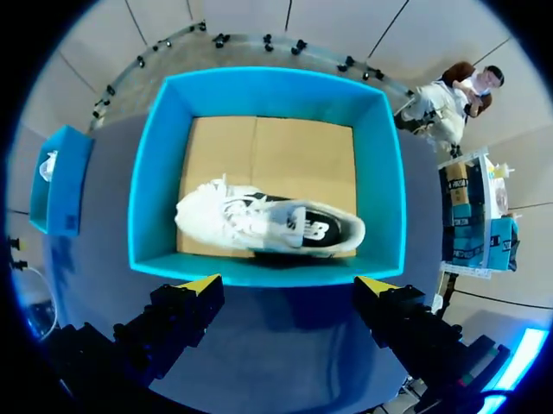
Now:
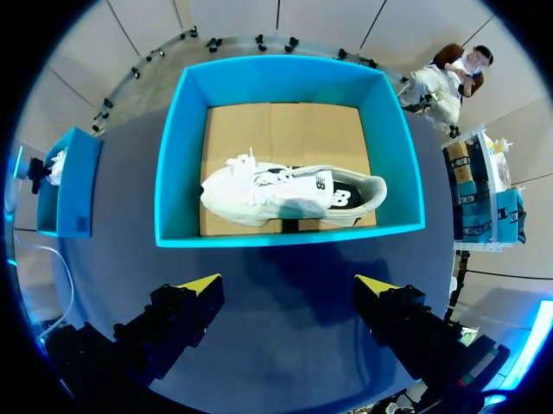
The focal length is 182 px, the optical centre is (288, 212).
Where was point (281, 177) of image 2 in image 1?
[250, 210]
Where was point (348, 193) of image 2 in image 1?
[326, 226]
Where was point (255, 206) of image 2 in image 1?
[224, 237]
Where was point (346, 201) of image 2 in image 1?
[323, 234]
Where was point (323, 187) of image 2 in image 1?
[294, 226]
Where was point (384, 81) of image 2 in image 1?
[383, 102]
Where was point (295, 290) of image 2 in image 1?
[264, 313]
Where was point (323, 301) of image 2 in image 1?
[292, 325]
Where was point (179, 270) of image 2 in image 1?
[156, 280]
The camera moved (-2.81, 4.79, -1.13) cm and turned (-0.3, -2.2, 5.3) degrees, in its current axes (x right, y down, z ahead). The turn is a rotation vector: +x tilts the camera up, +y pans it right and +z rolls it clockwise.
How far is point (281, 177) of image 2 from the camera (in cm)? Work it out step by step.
Same point in image 1: (250, 210)
Lens distortion: small
Without the rotation = (250, 210) rotated by (0.3, 2.2, -5.3) degrees = (257, 212)
Shift in y = 212 − 177 = 35 px
Pixels from centre = 212 − 212 = 0 px
Depth = (focal length × move down − pixels from centre × move ahead) ÷ shift = (182 × 4.79 − 0 × (-1.13)) ÷ 35 = (871.78 − 0) ÷ 35 = 871.78 ÷ 35 = 24.9 cm
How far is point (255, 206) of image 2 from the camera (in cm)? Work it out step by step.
Same point in image 1: (224, 237)
Lens distortion: small
Without the rotation = (224, 237) rotated by (0.3, 2.2, -5.3) degrees = (234, 241)
Shift in y = 241 − 206 = 35 px
Pixels from centre = 241 − 212 = 29 px
Depth = (focal length × move down − pixels from centre × move ahead) ÷ shift = (182 × 4.79 − 29 × (-1.13)) ÷ 35 = (871.78 − (-32.77)) ÷ 35 = 904.55 ÷ 35 = 25.8 cm
